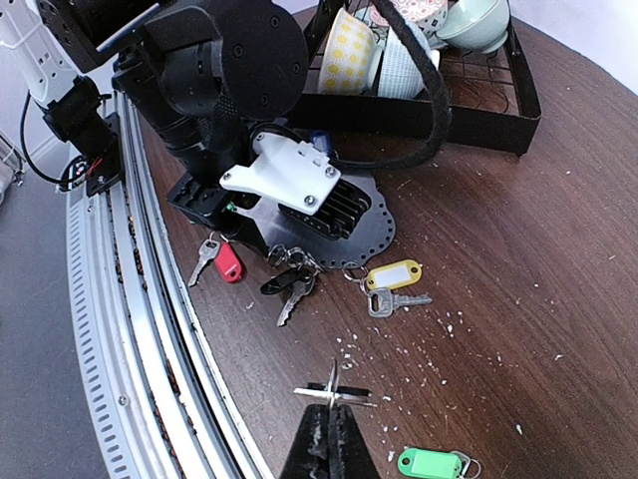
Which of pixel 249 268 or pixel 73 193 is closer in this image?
pixel 249 268

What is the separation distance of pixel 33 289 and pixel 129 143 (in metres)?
0.27

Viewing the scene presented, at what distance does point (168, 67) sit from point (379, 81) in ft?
0.73

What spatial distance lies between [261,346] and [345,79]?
270 mm

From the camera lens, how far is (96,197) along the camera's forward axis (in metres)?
0.41

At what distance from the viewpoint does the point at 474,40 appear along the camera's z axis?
0.35 meters

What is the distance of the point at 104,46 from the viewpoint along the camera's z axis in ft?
0.44

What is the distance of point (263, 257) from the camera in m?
0.31

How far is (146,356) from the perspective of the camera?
285mm

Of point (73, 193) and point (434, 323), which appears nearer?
point (434, 323)

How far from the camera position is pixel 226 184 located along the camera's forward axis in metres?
0.22

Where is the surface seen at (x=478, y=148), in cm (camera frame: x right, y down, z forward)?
(17.1, -9.8, 34.1)

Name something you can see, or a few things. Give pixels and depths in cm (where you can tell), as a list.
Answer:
- green-tagged key [431, 462]: 20.4 cm
- loose red-tagged key [227, 262]: 31.7 cm
- small metal split ring [335, 391]

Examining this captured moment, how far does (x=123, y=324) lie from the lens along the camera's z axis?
30.5cm

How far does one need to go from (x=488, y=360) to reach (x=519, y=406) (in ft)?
0.16

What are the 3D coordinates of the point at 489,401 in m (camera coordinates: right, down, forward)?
(0.129, 0.128, 0.221)

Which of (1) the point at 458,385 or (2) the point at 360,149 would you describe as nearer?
(1) the point at 458,385

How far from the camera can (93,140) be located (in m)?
0.42
